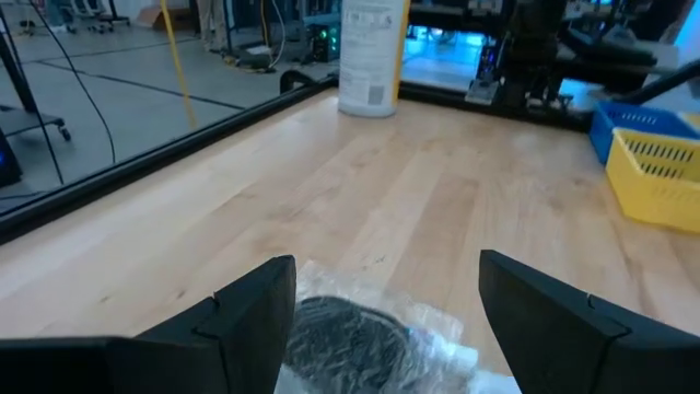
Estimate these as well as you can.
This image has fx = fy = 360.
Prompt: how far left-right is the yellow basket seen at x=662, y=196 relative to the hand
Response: 29.8 centimetres to the right

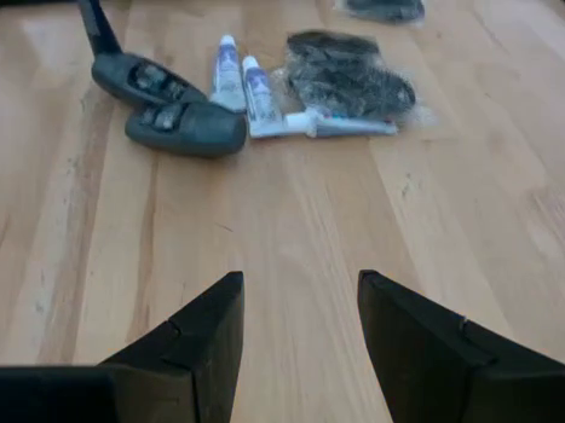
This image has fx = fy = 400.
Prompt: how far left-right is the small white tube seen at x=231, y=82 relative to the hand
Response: 4.1 centimetres to the left

